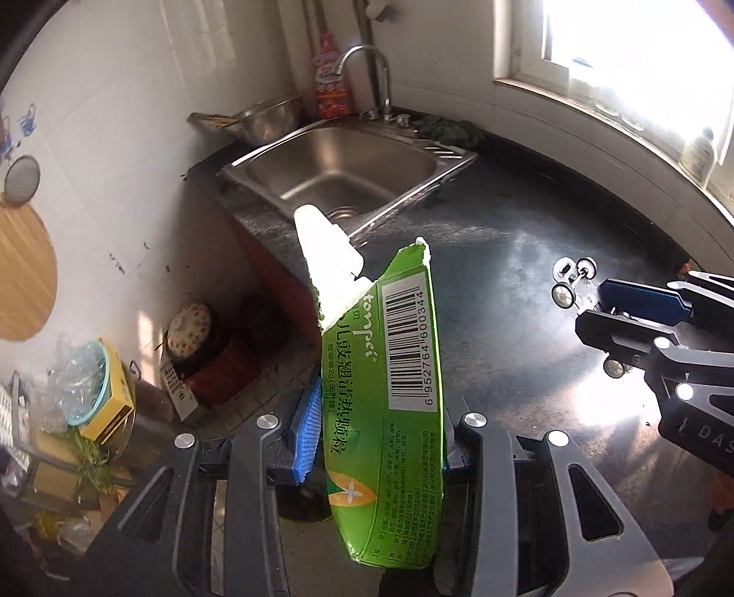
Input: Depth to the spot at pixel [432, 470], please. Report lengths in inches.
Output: It's about 2.6 in away.
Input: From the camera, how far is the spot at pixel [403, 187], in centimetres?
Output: Approximately 66.0 cm.
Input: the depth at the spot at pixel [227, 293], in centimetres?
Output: Around 109.0 cm.
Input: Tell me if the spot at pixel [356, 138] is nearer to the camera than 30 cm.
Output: no
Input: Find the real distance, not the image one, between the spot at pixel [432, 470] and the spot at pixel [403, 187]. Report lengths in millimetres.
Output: Best guess: 678 mm.
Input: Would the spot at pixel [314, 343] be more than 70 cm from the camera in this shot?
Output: yes
